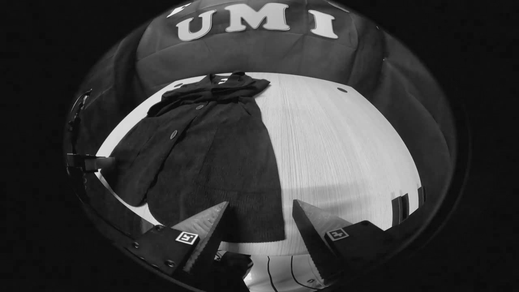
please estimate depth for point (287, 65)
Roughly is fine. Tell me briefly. Point (287, 65) appears at a camera distance of 0.57 m.
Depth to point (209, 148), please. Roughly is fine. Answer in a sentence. From the viewpoint of this photo, point (209, 148) is 0.21 m away.
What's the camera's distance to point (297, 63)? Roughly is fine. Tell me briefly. The picture puts point (297, 63) at a depth of 0.55 m.
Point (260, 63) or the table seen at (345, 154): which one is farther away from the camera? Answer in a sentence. Of point (260, 63) and the table seen at (345, 154), the one farther from the camera is point (260, 63).
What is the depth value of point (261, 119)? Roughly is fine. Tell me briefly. Point (261, 119) sits 0.27 m from the camera.
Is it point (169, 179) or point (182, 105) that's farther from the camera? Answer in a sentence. Of point (169, 179) and point (182, 105), the more remote from the camera is point (182, 105).
